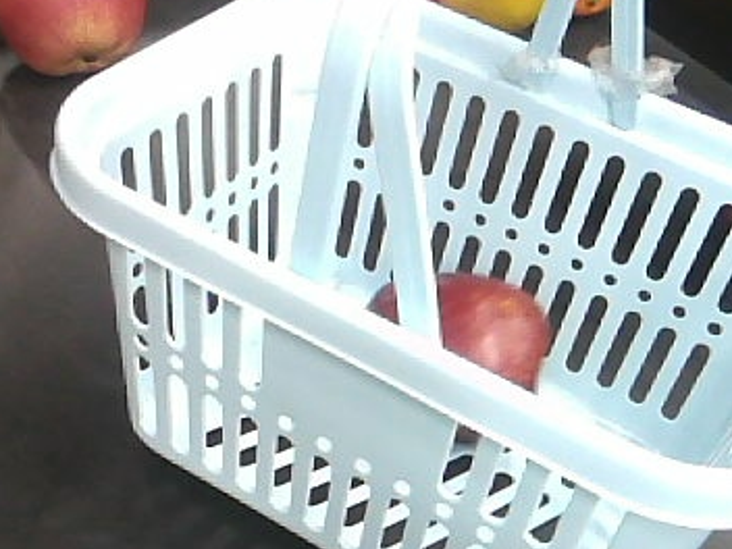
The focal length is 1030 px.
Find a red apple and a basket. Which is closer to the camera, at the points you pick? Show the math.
Red apple: at (71, 21), depth: about 59.3 cm
Basket: at (335, 136), depth: about 27.3 cm
Compare the depths: 27.3 < 59.3
Closer: basket
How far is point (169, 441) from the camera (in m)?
0.417
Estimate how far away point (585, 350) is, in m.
0.504
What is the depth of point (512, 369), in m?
0.421
